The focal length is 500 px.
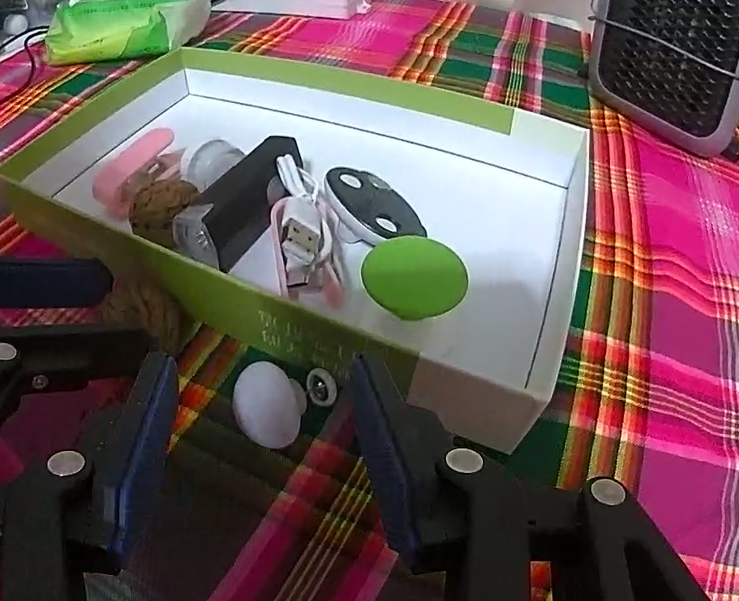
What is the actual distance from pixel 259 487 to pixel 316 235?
0.277 ft

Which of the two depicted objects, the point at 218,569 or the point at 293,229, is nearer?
the point at 218,569

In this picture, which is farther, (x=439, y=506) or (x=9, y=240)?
(x=9, y=240)

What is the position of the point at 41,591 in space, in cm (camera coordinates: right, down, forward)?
(-3.8, 3.9, 4.5)

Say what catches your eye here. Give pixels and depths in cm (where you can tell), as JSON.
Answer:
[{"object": "small white ball", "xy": [266, 405], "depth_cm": 13.6}, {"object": "walnut", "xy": [149, 315]}]

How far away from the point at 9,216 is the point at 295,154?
0.157 metres

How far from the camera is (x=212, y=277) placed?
0.146 meters

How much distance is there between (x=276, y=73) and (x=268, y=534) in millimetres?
231

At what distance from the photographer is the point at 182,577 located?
119mm

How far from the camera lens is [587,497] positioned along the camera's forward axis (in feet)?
0.253

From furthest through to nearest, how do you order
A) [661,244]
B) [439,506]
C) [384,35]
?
[384,35] → [661,244] → [439,506]

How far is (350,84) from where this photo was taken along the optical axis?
0.242 metres

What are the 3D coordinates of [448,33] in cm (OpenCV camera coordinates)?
(7.9, -22.6, 38.7)

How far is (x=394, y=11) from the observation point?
16.63 inches

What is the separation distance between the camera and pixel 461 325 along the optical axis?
18.1 cm

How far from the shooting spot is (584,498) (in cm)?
7.7

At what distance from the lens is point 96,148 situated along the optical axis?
0.765 feet
